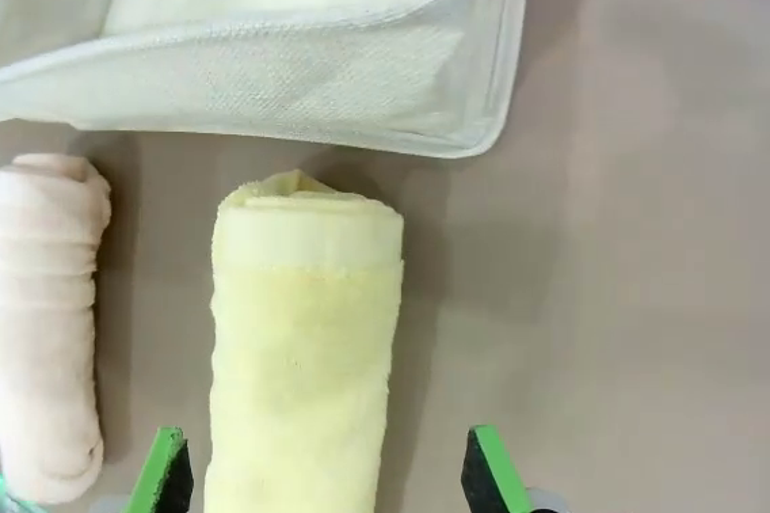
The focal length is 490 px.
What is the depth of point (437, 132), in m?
0.182
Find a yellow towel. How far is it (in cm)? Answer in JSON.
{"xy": [301, 401], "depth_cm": 18.2}
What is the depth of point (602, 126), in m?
0.186
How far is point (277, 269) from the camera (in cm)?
16.8
